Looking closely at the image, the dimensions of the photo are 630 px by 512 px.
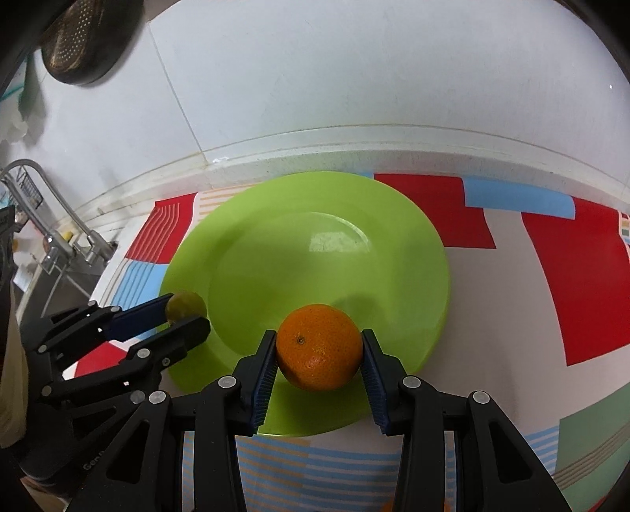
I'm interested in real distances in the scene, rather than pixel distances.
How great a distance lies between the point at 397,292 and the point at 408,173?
128 mm

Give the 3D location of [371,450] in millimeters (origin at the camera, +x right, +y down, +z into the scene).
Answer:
(29, 98, 104)

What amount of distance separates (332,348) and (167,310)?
0.114m

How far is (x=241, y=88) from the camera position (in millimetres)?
172

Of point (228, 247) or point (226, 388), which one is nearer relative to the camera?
point (226, 388)

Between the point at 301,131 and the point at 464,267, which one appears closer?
the point at 464,267

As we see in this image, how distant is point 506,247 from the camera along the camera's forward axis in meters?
0.159

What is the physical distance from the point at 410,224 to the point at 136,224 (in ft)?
1.267

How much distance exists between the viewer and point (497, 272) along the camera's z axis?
0.149 metres

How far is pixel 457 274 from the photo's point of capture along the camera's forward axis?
0.513ft

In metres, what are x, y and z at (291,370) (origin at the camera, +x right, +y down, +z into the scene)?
(-0.012, 0.042, 0.096)

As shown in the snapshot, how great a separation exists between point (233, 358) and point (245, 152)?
0.206 meters

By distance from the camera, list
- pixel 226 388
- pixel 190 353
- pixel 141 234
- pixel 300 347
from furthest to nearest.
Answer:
pixel 141 234 → pixel 190 353 → pixel 300 347 → pixel 226 388

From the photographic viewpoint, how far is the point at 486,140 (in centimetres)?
16.6

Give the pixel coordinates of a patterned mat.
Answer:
[551,275]

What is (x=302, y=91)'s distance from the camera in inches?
6.77

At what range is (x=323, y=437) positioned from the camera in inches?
4.45

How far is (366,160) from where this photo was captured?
207mm
